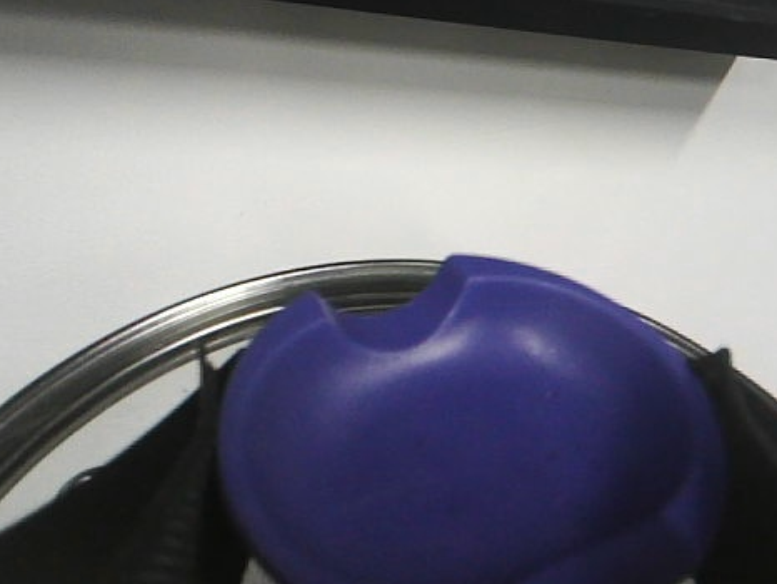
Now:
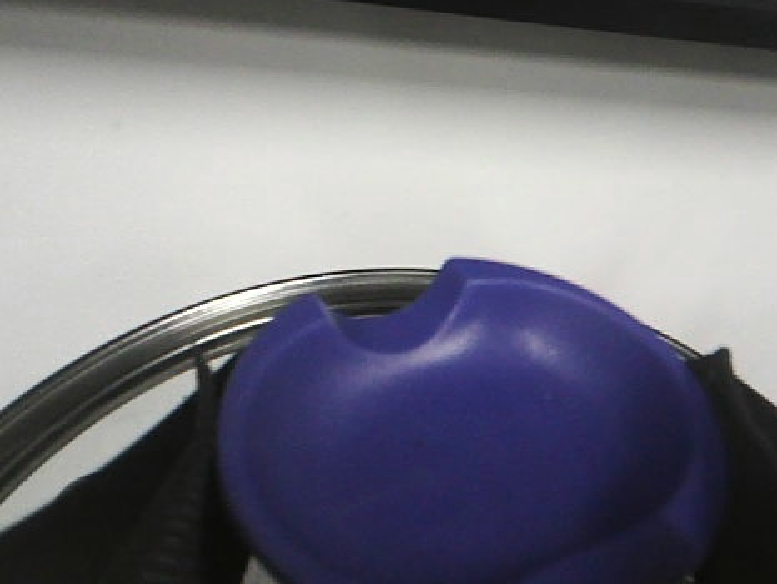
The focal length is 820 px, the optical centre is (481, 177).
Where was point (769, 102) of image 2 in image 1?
[669, 99]
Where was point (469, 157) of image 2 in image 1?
[371, 156]
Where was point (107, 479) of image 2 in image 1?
on the gripper
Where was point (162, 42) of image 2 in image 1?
[39, 39]
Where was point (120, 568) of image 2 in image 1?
on the gripper
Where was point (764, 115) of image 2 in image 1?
[665, 112]
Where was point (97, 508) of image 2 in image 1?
on the gripper
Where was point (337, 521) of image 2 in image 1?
on the gripper
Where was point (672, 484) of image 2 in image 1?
on the gripper
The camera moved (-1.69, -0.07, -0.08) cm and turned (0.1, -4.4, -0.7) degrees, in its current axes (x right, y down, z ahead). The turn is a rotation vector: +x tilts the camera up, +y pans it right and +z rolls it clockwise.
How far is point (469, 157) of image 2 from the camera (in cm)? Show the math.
Match in image 1: (371, 156)
Lens distortion: small
Without the rotation = (371, 156) rotated by (-0.1, 4.4, 0.7) degrees = (435, 157)
Disparity in x = 435 − 469 = -34 px
Pixels from centre = 435 − 481 = -46 px
Depth = (focal length × move right − pixels from centre × move ahead) / disparity = (820 × (-1.69) − (-46) × (-0.08)) / (-34) = (-1385.8 − 3.68) / (-34) = -1389.48 / (-34) = 40.9 cm
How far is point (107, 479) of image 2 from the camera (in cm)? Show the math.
Match in image 1: it moves with the camera, so can't triangulate
Depth by eye ≈ 7.9 cm
